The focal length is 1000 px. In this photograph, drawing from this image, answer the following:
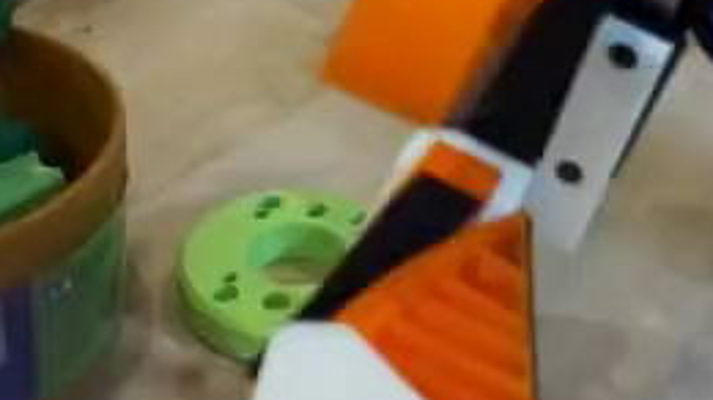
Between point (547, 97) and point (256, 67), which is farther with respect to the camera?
point (256, 67)

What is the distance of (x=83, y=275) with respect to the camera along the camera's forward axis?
31.9cm

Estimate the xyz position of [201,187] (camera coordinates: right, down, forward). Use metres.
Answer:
(-0.067, -0.006, 0.468)

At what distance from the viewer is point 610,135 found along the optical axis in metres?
0.239

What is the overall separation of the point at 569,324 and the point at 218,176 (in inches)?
6.96

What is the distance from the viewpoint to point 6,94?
1.245 ft

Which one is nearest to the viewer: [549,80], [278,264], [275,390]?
[275,390]

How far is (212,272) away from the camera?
39.3 cm

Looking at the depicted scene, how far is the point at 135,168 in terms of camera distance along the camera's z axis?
1.564 feet

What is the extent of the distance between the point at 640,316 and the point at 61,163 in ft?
0.760

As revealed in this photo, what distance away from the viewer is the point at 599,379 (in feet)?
1.242

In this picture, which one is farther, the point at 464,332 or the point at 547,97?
the point at 547,97

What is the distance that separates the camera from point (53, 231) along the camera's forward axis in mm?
296

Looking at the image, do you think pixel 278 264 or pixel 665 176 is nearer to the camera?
pixel 278 264

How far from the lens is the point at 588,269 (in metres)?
0.431

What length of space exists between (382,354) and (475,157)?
3.91 inches

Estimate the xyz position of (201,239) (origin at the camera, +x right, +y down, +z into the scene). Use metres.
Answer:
(-0.059, 0.016, 0.408)

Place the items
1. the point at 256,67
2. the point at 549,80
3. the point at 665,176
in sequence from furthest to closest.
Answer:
the point at 256,67
the point at 665,176
the point at 549,80

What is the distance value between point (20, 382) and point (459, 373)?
22.7 centimetres

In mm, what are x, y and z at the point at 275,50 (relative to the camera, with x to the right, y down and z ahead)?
(-43, -83, 573)

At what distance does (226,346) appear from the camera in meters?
0.379

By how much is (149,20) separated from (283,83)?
0.098 m

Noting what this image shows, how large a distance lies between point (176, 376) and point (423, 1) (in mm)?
269
